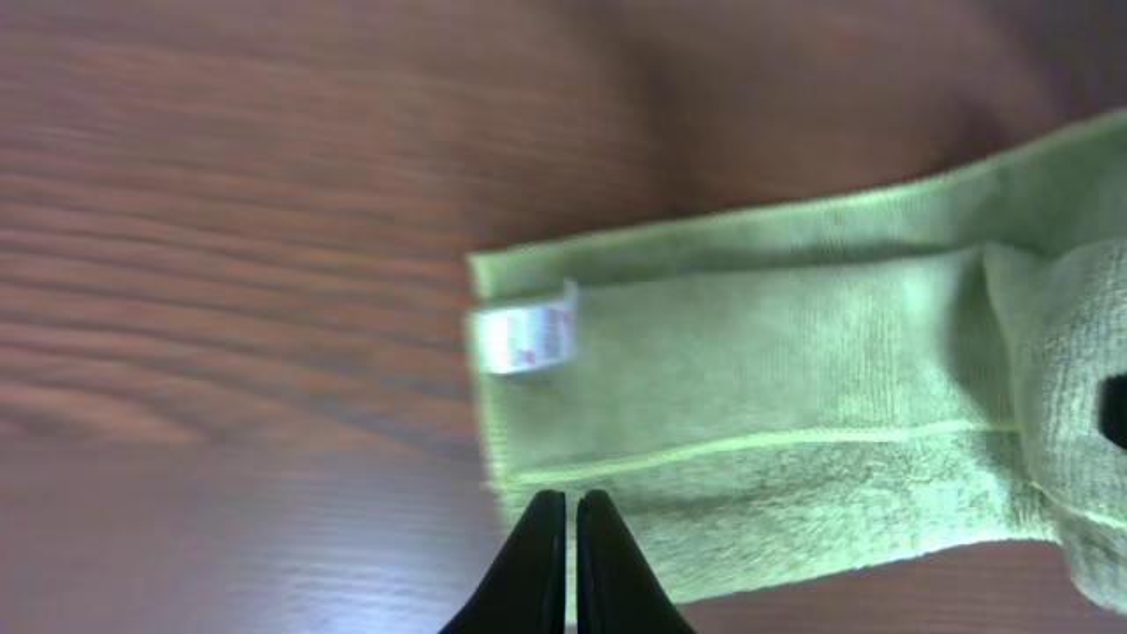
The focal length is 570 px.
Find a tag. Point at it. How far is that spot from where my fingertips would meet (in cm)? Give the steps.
Where the fingertips would meet: at (563, 520), depth ≈ 9.5 cm
Tag: at (525, 333), depth ≈ 19.0 cm
Forward = object depth - fingertip depth = 19.0 - 9.5 = 9.5 cm
Right of the fingertips ≈ -1.3 cm
Down from the fingertips ≈ -2.8 cm
Total distance = √(forward² + right² + down²) = √(9.5² + (-1.3)² + (-2.8)²) = 10.0 cm
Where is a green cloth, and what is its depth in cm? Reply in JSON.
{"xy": [819, 402], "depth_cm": 20.1}
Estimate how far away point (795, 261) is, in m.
0.218
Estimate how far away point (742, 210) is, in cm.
22.0
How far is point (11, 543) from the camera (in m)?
0.185
